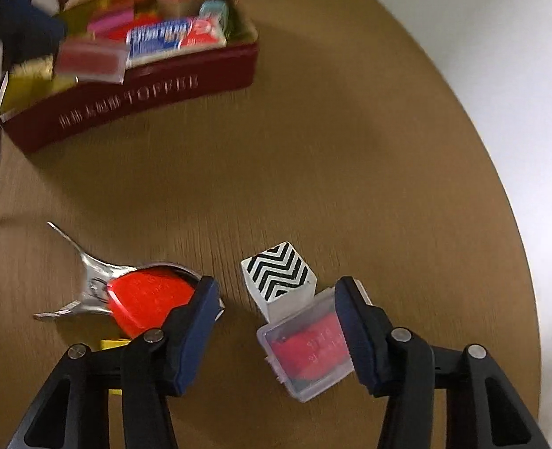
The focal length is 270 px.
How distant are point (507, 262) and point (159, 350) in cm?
34.9

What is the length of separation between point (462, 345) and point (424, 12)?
18.99 inches

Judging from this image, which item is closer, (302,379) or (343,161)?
(302,379)

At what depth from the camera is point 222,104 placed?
8.68 inches

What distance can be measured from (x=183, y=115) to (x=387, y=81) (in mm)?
242

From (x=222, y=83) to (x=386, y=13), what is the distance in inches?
16.13

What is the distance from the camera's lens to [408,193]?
0.751 ft

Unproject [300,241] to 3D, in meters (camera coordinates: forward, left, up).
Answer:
(0.195, -0.017, -0.012)

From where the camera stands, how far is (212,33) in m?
0.20

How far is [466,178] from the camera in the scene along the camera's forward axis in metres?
0.26

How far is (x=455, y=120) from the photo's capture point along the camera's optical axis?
29.1 centimetres

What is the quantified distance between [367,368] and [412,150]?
0.24 meters

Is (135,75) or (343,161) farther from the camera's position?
(343,161)

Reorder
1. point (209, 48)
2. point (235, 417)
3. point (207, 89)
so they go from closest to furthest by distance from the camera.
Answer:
point (235, 417) < point (209, 48) < point (207, 89)

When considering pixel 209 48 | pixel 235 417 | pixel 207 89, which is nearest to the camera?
pixel 235 417

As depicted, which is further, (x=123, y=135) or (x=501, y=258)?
(x=501, y=258)

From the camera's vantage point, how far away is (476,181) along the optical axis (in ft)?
0.85

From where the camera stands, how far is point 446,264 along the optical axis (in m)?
0.21

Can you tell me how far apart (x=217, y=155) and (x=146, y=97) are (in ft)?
0.27

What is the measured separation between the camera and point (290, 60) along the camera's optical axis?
259mm

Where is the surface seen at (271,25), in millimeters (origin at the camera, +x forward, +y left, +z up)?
(280, 6, 252)

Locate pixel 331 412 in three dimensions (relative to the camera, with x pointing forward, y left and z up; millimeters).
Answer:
(157, -38, -133)

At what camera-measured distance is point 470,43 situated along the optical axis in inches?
9.84
